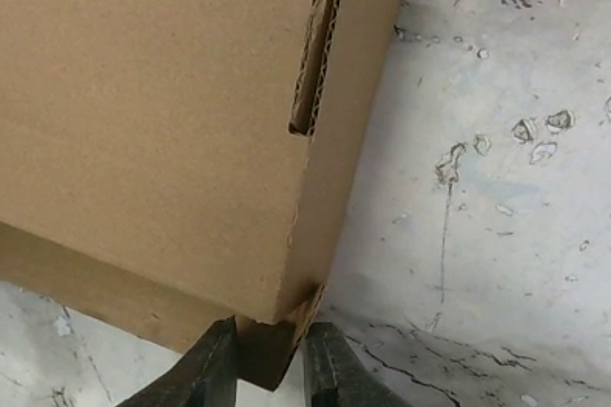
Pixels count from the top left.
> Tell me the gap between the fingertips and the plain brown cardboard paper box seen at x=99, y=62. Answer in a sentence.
The gap is 0.072 m.
